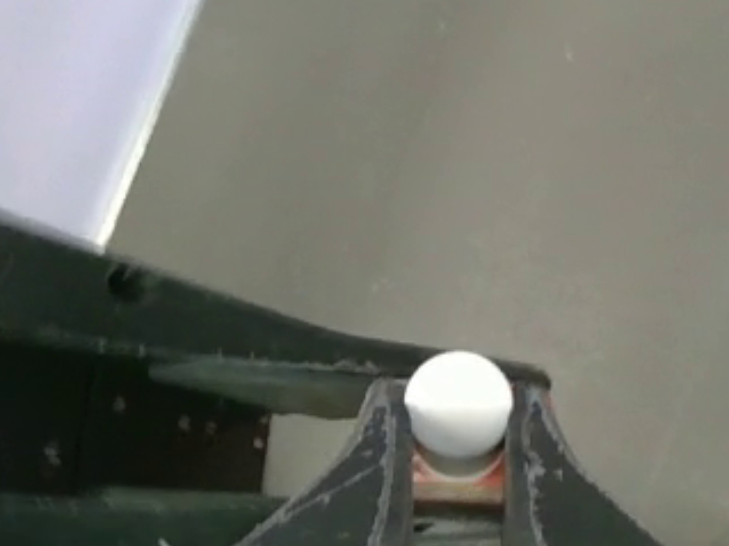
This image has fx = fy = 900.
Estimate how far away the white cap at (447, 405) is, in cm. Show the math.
True size ≈ 1.5 cm
Opposite edges: (405, 405), (510, 405)
Size in the image = 510 − 405 = 105 px
Distance from the camera = focal length × true size ÷ size in the image = 900 × 1.5 ÷ 105 = 12.9 cm
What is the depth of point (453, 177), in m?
0.63
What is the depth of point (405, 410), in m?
0.13
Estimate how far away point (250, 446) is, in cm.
20.8
